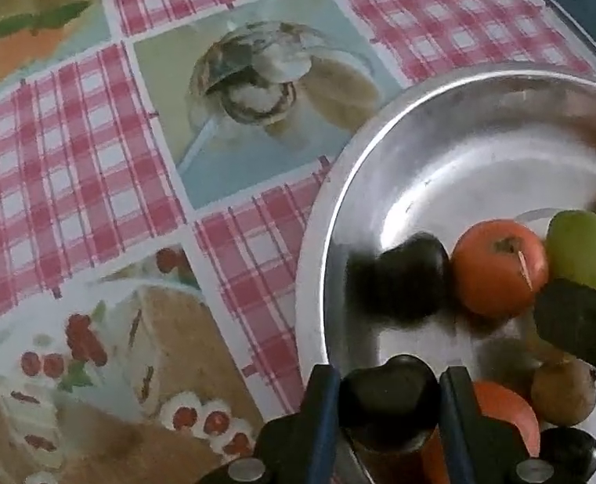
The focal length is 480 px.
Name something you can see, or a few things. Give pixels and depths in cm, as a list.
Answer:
- steel bowl [361, 187]: 16.4 cm
- dark plum [388, 393]: 11.2 cm
- table [62, 187]: 19.5 cm

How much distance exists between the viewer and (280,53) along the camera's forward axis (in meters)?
0.229

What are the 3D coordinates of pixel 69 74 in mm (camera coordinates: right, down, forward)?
(-124, -87, 224)

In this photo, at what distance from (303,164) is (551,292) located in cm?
11.4

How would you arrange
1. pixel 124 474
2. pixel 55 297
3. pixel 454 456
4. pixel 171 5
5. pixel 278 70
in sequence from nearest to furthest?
pixel 454 456 < pixel 124 474 < pixel 55 297 < pixel 278 70 < pixel 171 5

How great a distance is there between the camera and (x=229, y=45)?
23.2 centimetres

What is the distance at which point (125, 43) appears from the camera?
0.765 feet

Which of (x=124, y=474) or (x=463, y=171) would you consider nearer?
(x=124, y=474)

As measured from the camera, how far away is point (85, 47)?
232mm

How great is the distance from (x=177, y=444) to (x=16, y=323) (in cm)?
8.2

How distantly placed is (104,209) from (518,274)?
6.38 inches

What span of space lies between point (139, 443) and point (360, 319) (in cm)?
9.1

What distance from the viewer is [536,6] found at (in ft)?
0.851

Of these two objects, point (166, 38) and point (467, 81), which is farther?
point (166, 38)

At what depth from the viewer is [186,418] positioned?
0.157 metres

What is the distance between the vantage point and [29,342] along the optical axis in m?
0.166

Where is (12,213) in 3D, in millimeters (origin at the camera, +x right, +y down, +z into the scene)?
(-130, -13, 190)

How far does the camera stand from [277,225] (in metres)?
0.188
